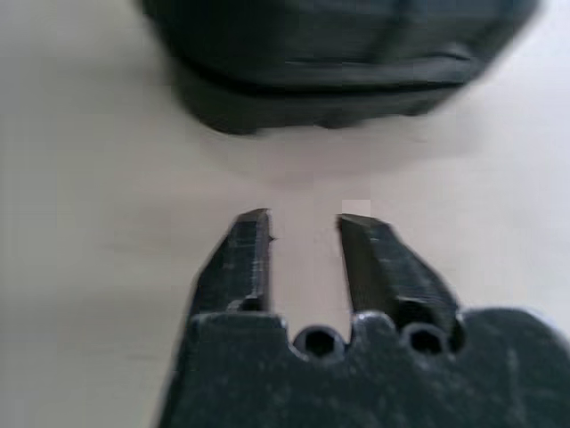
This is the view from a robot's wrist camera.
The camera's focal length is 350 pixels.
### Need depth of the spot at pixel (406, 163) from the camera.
157 millimeters.

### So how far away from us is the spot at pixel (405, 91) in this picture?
132 millimeters.

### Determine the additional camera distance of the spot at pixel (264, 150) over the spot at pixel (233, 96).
25 millimeters.

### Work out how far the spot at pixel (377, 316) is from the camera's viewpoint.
60 millimeters.

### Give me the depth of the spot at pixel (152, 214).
115 millimeters.

